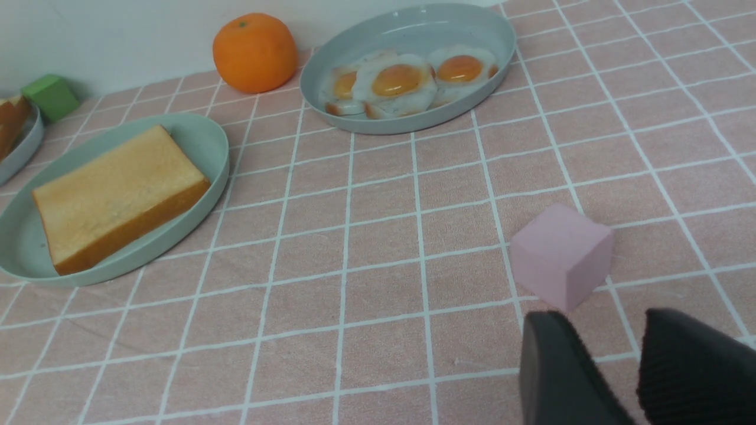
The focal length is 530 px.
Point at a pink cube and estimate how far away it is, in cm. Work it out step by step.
Pixel: (562, 253)
Opposite edges: (524, 226), (602, 282)
Size in pixels = √((602 - 524)² + (282 - 226)²) = 96 px
Physical size ≈ 5.1 cm
Distance from the camera = focal length × physical size / size in pixels = 530 × 5.1 / 96 = 28.2 cm
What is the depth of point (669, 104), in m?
0.377
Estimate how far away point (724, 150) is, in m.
0.333
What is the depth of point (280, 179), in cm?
41.6
